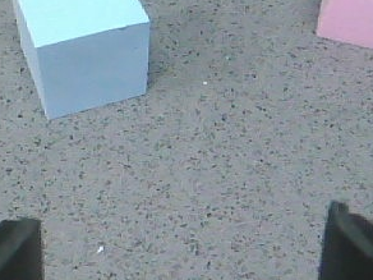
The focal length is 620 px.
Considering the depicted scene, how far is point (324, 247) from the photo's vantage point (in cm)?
11.6

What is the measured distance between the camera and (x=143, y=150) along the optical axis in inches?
13.59

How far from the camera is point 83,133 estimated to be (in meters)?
0.348

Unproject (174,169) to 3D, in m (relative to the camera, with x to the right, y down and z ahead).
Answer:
(-0.007, 0.016, 0.340)

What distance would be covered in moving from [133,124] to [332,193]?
4.57 inches

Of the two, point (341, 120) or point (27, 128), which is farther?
point (341, 120)

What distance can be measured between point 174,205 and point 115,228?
0.033 meters

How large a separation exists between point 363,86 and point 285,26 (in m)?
0.065

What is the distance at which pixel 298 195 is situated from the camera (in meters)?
0.338

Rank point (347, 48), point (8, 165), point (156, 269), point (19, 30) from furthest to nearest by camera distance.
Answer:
point (347, 48), point (19, 30), point (8, 165), point (156, 269)

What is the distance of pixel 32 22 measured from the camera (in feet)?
1.016

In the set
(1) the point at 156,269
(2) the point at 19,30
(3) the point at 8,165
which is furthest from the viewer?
(2) the point at 19,30

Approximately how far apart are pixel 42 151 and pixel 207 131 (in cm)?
9.2

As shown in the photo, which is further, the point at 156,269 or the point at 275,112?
the point at 275,112

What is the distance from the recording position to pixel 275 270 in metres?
0.313

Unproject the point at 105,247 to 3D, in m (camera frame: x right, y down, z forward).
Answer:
(-0.040, 0.053, 0.311)

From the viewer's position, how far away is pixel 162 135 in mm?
352

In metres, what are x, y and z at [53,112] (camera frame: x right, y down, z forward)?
(-0.074, -0.016, 0.347)

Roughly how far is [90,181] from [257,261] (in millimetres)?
96

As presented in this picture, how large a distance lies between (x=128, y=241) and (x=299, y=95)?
13.9cm

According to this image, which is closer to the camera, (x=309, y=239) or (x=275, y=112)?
(x=309, y=239)

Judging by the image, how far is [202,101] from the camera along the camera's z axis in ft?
1.208

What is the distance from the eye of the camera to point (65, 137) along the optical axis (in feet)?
1.133
